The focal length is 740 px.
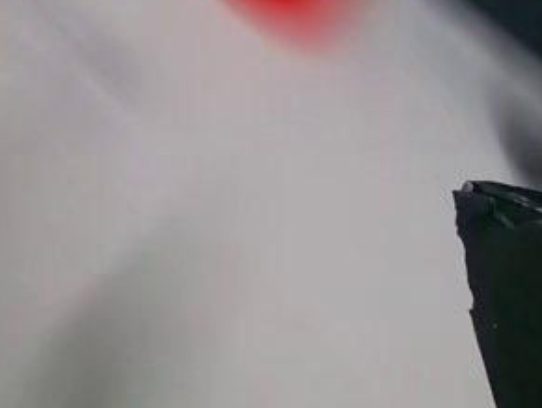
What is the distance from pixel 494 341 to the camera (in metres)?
0.097

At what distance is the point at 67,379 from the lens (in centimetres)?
16.7

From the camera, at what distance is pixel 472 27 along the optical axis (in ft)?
3.107

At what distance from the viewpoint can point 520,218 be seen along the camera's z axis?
91mm
